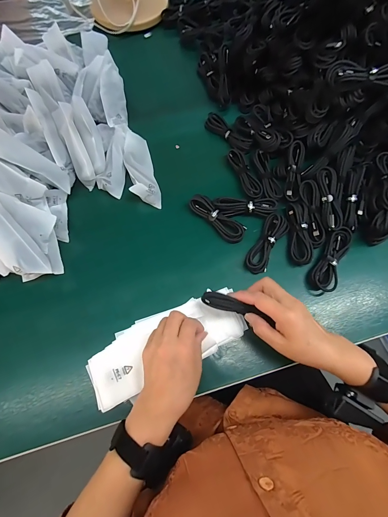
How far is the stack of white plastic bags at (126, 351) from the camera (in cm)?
38.1
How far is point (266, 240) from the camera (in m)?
0.425
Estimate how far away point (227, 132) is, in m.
0.510
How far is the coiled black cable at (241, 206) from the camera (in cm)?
45.6
